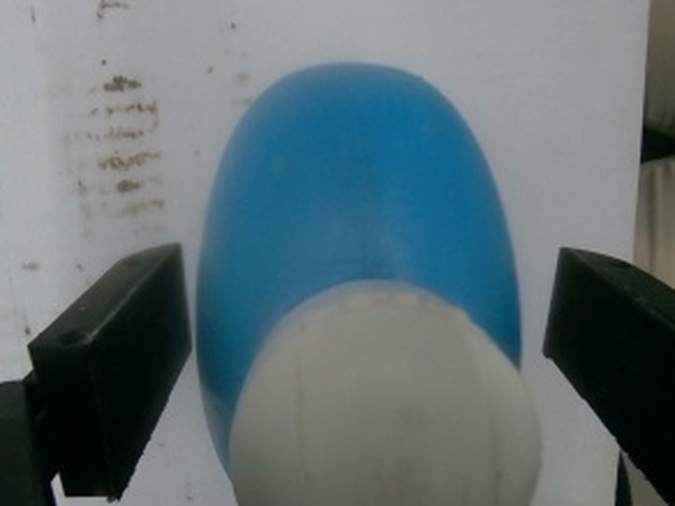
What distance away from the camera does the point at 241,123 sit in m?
0.224

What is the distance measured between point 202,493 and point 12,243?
0.153 meters

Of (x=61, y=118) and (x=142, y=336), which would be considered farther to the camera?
(x=61, y=118)

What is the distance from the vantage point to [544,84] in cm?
23.1

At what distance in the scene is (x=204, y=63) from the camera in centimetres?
22.2

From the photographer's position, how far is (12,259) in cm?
22.9

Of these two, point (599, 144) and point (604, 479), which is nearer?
point (599, 144)

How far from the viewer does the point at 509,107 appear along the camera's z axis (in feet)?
0.761

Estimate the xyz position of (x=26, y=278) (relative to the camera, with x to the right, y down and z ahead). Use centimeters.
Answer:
(-14.7, 1.2, 23.1)

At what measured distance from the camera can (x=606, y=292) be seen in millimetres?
88

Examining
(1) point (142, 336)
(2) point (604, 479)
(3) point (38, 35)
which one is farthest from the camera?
(2) point (604, 479)

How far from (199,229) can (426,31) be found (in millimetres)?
136

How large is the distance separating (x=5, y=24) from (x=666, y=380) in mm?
268

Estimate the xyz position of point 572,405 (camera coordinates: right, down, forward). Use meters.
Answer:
(0.118, 0.077, 0.254)

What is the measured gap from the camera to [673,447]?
0.074 meters

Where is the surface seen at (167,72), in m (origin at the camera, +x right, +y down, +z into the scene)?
(-0.076, -0.080, 0.221)

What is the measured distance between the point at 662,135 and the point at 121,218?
43.5 centimetres

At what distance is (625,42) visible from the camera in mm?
231

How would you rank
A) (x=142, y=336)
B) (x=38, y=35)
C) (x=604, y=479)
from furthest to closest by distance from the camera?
1. (x=604, y=479)
2. (x=38, y=35)
3. (x=142, y=336)

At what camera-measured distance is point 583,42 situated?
229 mm

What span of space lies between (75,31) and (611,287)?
0.233 meters

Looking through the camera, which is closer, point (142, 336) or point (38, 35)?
point (142, 336)

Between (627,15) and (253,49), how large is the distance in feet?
0.552
